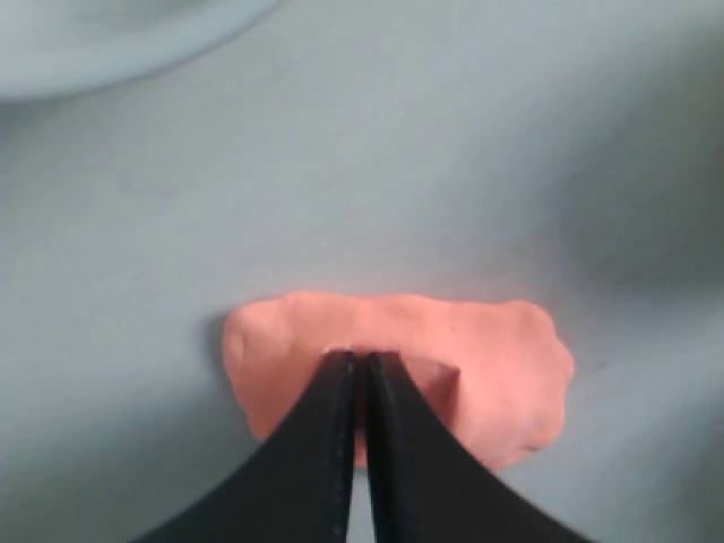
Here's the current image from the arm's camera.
Are the camera and point (470, 201) separated by more than 300 millimetres?
no
between point (226, 367) and point (175, 523) which is further from camera
point (226, 367)
Can you tell if point (118, 161) is more than 70 millimetres away from the camera?
yes
